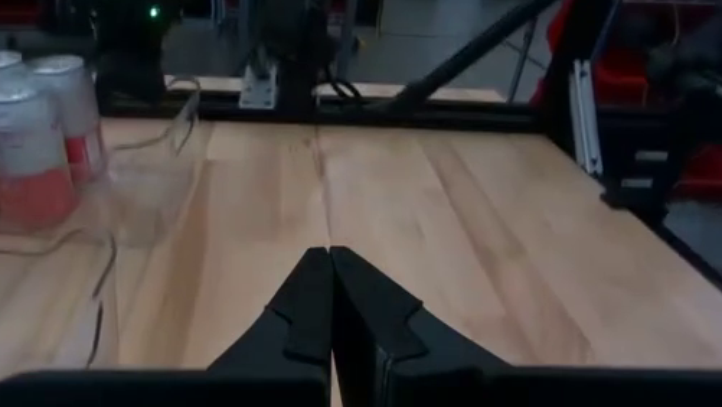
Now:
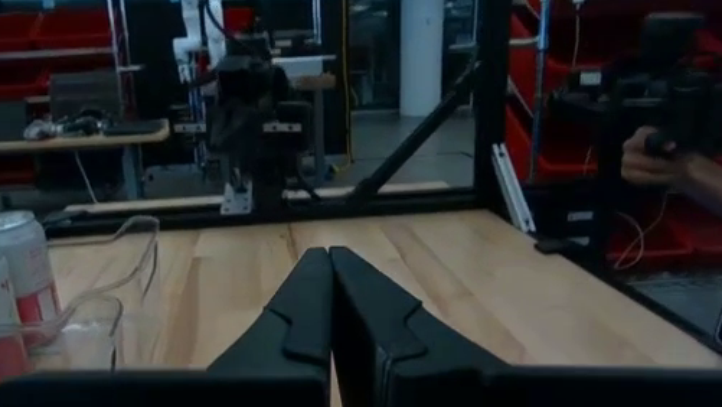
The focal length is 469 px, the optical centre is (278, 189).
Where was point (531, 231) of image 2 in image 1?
[596, 174]
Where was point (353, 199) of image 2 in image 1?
[396, 107]
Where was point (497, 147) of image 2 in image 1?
[579, 65]
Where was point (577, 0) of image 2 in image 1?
out of view
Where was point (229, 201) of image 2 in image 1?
[250, 90]
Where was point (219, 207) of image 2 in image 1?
[238, 96]
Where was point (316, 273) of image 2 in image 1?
on the gripper
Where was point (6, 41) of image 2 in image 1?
out of view
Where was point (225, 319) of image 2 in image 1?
[237, 251]
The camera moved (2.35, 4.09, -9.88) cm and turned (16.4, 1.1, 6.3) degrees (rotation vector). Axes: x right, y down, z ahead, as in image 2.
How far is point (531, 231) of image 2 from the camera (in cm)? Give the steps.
Same point in image 1: (596, 174)
Lens distortion: small
Corrected for the turn = (596, 174) rotated by (-16.4, -1.1, -6.3) degrees = (593, 275)
Shift in x = 593 − 531 = 62 px
Pixels from centre = 593 − 278 = 315 px
Depth = (focal length × move right − pixels from centre × move ahead) / shift = (469 × 2.35 − 315 × (-9.88)) / 62 = (1102.15 − (-3112.2)) / 62 = 4214.35 / 62 = 68.0 cm
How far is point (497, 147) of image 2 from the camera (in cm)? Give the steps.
Same point in image 1: (579, 65)
Lens distortion: small
Corrected for the turn = (579, 65) rotated by (-16.4, -1.1, -6.3) degrees = (547, 173)
Shift in x = 547 − 497 = 50 px
Pixels from centre = 547 − 278 = 269 px
Depth = (focal length × move right − pixels from centre × move ahead) / shift = (469 × 2.35 − 269 × (-9.88)) / 50 = (1102.15 − (-2657.72)) / 50 = 3759.87 / 50 = 75.2 cm
